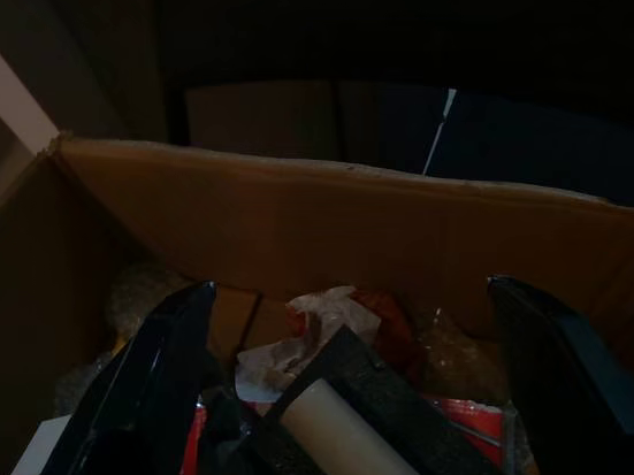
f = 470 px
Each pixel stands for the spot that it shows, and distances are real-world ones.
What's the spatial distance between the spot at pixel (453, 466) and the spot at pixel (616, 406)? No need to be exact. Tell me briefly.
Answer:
Approximately 14cm.
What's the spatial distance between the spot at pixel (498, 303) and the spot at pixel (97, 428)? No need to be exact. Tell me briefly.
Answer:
Approximately 8cm.
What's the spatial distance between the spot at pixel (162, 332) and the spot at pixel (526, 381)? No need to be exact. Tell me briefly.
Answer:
Approximately 7cm.
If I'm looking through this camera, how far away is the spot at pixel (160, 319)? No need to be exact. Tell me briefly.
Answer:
Approximately 9cm.
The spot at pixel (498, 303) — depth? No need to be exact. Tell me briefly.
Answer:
Roughly 10cm.
